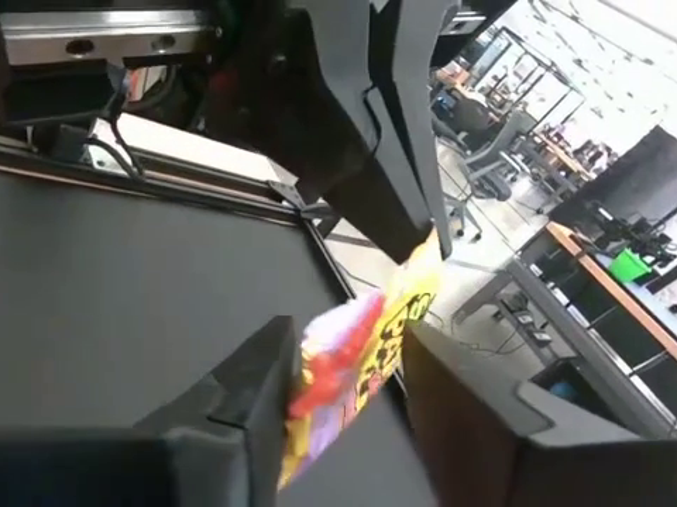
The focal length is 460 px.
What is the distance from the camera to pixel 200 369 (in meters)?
0.43

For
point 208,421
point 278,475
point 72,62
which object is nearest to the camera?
point 208,421

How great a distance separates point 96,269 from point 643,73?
5.08m

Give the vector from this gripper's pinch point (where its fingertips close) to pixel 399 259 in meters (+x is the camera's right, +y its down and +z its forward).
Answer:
(0.015, -0.017, 0.031)

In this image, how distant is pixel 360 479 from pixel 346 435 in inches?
1.80

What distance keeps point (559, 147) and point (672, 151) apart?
141.9 cm

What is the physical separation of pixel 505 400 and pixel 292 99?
0.339ft

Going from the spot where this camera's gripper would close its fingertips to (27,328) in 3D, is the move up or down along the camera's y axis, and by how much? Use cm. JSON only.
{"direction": "down", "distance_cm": 4.2}

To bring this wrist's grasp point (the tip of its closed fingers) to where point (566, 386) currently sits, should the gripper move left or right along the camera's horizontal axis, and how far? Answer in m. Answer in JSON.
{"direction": "right", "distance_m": 1.074}

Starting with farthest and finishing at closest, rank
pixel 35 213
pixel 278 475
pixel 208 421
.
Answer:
pixel 35 213 → pixel 278 475 → pixel 208 421

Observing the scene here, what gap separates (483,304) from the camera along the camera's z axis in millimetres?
2891

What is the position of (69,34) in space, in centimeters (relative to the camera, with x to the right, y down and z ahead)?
(-5.9, -4.8, 9.5)

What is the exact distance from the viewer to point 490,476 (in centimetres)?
6.3

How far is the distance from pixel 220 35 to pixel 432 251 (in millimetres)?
83

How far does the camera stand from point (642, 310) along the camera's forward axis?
2296mm

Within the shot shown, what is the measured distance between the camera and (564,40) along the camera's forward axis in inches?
179.74

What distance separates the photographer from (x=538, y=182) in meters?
4.36

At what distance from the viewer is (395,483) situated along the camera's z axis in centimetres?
48.1

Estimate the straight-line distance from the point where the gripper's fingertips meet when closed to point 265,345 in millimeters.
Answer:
29

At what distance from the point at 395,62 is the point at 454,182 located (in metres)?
4.50

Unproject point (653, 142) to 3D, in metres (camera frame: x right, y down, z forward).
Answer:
(2.108, -0.743, 3.201)

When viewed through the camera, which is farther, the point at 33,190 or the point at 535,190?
the point at 535,190

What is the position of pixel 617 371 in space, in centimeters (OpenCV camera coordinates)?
(132.1, 56.2, 225.8)

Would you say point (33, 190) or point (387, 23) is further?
point (33, 190)

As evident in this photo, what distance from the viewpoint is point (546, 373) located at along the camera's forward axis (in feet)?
7.58

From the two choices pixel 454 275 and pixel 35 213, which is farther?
pixel 454 275

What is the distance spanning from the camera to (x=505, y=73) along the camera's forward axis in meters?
4.64
